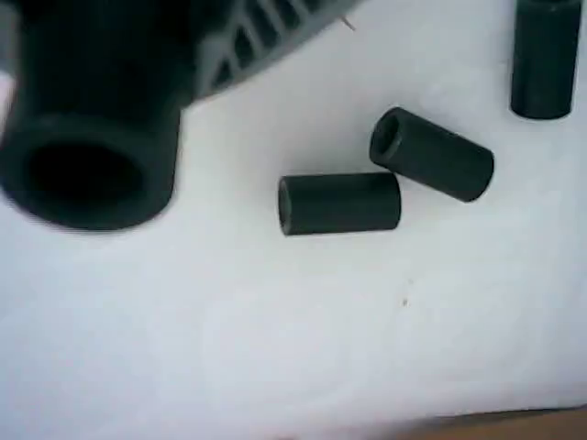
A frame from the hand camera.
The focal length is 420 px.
**Give the depth of the spot at pixel (x=359, y=427) relative to the camera. I need it in inches.**
~8.3 inches

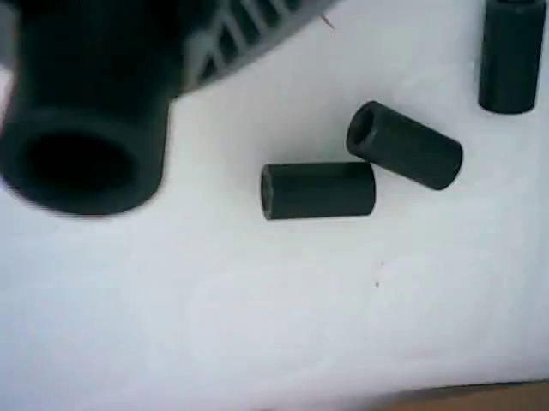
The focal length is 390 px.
**Give the depth of the spot at pixel (x=484, y=364) relative to the camera. I need it in inches.**
~8.3 inches

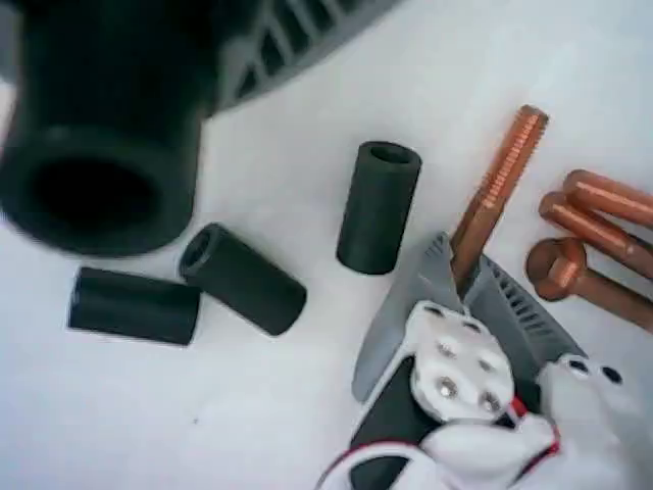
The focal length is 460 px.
**Give the depth of the spot at pixel (x=174, y=463) relative to the camera. I need it in inches.**
~8.8 inches

